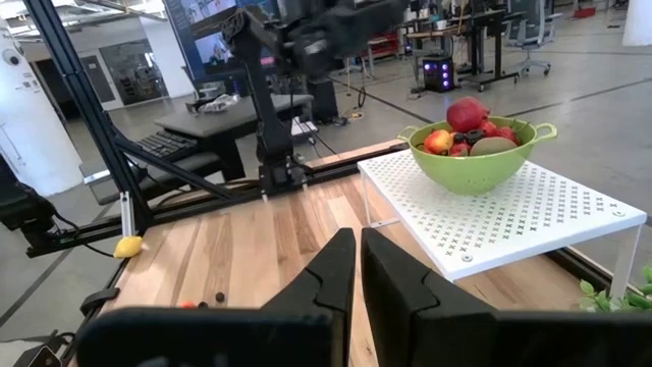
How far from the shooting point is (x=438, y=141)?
419mm

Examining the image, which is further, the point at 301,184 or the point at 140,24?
the point at 140,24

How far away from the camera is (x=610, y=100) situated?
3.168m

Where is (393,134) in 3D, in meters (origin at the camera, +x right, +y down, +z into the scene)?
(0.639, -0.511, 3.307)

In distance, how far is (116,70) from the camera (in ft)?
14.511

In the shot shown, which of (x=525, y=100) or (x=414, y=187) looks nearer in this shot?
(x=414, y=187)

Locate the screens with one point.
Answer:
(219, 46)

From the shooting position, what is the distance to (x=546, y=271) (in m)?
0.473

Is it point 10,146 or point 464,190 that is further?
point 10,146

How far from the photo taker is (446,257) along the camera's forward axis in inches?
13.24

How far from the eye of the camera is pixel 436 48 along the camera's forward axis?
483.6 centimetres

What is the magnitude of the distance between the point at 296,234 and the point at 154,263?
299mm

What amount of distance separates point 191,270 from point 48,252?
1.489 feet

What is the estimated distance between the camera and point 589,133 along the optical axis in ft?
8.633

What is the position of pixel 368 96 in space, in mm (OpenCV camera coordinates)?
(568, -1303, 4864)

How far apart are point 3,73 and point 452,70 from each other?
4.808 meters

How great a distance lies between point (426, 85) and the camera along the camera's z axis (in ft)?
14.900

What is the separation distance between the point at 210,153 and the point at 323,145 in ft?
7.626
